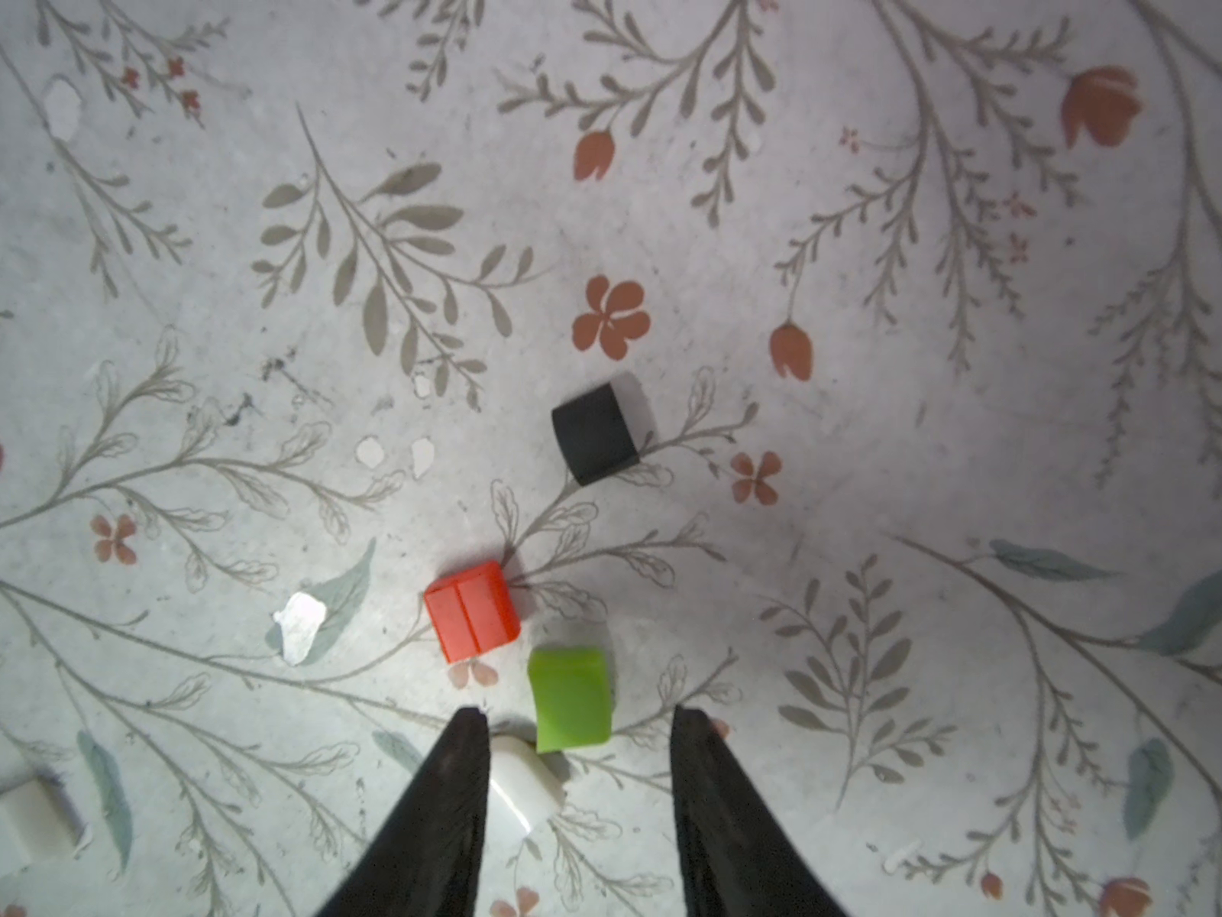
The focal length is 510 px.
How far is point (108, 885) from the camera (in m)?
0.13
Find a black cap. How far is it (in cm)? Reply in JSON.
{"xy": [597, 433], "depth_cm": 10.6}
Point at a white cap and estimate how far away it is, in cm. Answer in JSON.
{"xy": [525, 782], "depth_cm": 11.5}
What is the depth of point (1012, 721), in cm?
11.6
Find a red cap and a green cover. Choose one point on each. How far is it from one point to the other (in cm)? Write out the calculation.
Red cap: at (471, 609), depth ≈ 11.0 cm
Green cover: at (568, 699), depth ≈ 11.1 cm
Gap in the image plane ≈ 2.8 cm
Depth gap = 11.1 - 11.0 = 0.1 cm
Distance = sqrt(gap in the image plane^2 + depth gap^2) = sqrt(2.8^2 + 0.1^2) = 2.8 cm
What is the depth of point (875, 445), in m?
0.11
